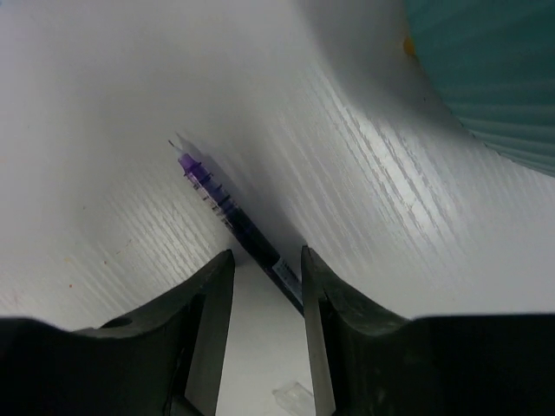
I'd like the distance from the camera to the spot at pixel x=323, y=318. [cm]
Maybe 8.1 cm.
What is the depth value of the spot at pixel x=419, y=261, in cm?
The spot at pixel x=419, y=261 sits about 15.4 cm away.
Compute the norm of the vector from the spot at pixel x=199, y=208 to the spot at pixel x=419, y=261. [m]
approx 0.100 m
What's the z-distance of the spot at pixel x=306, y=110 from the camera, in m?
0.134 m.
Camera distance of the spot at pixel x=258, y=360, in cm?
Somewhere near 16.9 cm.
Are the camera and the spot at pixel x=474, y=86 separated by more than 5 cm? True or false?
True.
